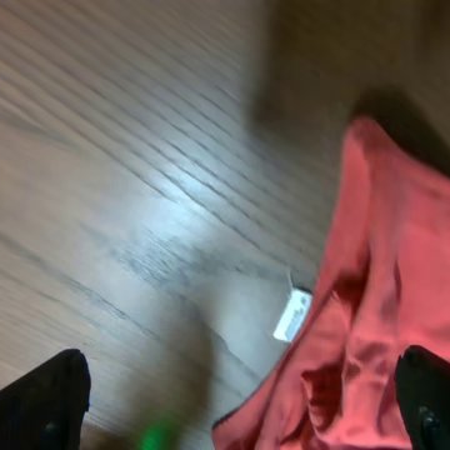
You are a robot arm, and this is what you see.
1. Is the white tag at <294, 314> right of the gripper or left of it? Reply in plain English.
Easy: right.
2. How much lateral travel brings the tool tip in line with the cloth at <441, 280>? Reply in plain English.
9.6 cm right or so.
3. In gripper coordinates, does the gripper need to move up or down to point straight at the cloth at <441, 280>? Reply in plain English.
Move the gripper down.
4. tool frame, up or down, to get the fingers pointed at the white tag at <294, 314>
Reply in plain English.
Move the gripper down.
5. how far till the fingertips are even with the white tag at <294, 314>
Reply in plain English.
Estimated 9.8 cm.
